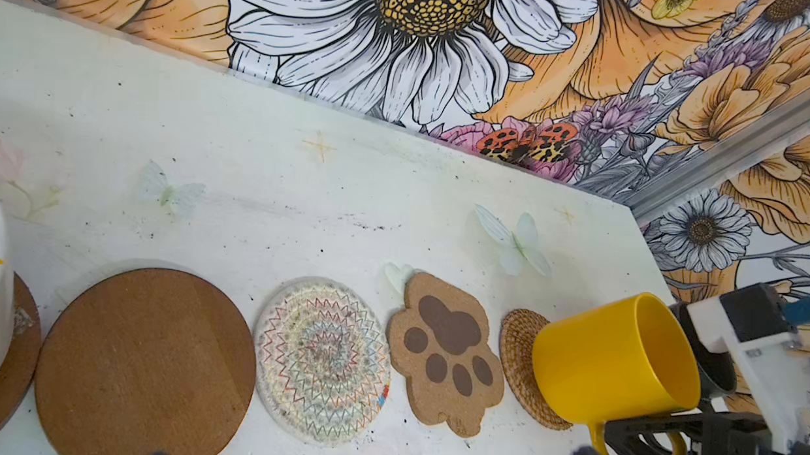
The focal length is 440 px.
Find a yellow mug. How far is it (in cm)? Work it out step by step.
Location: (613, 360)
Endpoints: (572, 422), (671, 313)
Span in pixels = √((671 - 572)² + (422 - 313)²) = 147 px
True span ≈ 11.9 cm
Depth = focal length · true span / span in pixels = 440 · 11.9 / 147 = 35.6 cm
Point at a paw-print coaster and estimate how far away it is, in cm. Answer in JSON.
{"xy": [443, 357], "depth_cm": 35.9}
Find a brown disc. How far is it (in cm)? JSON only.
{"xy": [147, 351], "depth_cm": 24.2}
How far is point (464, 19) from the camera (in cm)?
41.7
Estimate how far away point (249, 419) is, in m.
0.264
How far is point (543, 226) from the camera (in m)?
0.555
